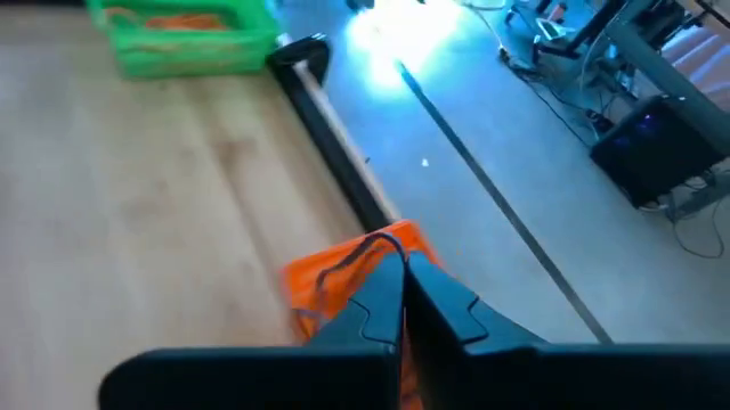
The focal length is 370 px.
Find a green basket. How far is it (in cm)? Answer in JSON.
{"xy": [157, 52], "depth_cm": 32.0}
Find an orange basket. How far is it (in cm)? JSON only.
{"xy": [317, 300], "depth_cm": 23.9}
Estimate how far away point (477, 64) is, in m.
2.521
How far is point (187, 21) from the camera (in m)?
0.387
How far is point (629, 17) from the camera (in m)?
2.417
